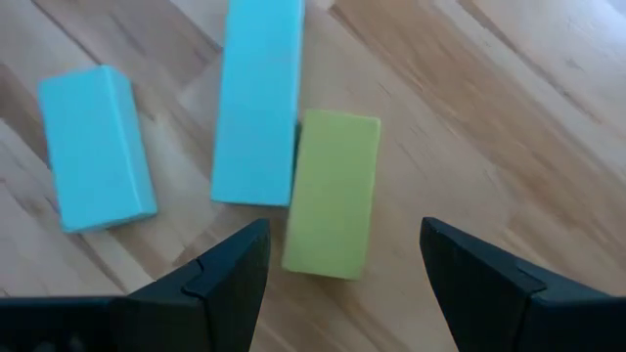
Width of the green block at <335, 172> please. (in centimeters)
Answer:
3.0 cm.
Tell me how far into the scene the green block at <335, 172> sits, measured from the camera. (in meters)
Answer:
0.120 m.
